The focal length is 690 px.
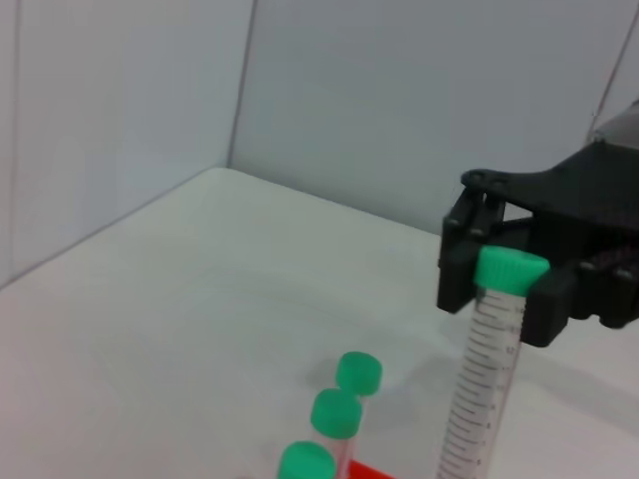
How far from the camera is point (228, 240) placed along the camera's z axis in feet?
2.149

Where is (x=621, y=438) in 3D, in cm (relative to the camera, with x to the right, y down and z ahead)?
(22.0, 14.6, 51.7)

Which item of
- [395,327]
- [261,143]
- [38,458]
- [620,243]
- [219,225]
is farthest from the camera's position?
[261,143]

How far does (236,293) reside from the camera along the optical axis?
57.1 centimetres

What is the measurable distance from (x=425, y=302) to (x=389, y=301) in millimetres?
36

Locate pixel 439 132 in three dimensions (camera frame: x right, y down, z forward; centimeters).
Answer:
(13.1, -11.7, 76.1)

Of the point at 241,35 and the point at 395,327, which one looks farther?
the point at 241,35

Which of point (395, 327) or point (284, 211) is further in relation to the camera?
point (284, 211)

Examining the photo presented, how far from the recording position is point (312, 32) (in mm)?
758

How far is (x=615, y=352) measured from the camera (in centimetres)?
63.6

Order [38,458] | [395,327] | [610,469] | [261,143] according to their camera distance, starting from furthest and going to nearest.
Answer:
1. [261,143]
2. [395,327]
3. [610,469]
4. [38,458]

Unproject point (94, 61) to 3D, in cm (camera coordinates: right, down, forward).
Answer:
(-16.7, -13.3, 51.5)

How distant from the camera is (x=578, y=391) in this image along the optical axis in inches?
22.10

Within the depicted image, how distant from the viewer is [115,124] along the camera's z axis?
1.874ft

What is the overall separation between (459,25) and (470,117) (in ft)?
0.311

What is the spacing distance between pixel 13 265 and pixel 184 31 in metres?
0.264

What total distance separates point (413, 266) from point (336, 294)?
0.124 meters

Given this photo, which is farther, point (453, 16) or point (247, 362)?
point (453, 16)

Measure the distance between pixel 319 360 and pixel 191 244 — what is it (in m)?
0.185

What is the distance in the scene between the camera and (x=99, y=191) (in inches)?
22.99

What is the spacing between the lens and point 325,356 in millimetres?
521

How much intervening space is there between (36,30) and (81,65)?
5.8cm

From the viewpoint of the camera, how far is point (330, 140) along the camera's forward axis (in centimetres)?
79.6
